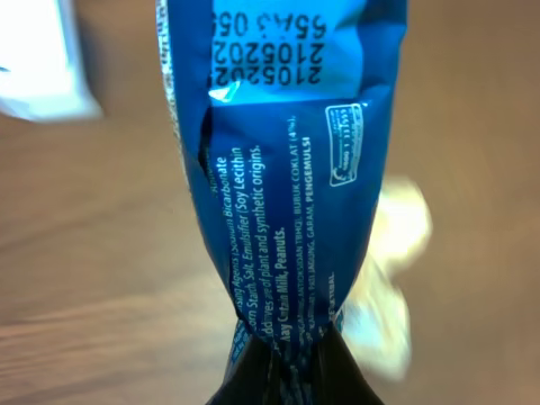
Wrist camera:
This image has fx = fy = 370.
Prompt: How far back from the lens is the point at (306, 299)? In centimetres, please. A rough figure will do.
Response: Approx. 7 cm

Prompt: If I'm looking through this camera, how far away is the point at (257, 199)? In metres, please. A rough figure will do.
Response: Approx. 0.07 m

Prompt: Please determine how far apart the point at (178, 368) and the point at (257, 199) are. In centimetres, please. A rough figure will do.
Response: Approx. 36 cm

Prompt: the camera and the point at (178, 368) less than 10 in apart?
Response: No

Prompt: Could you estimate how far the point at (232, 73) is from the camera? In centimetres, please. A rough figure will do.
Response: Approx. 6 cm

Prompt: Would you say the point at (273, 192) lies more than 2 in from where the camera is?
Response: Yes

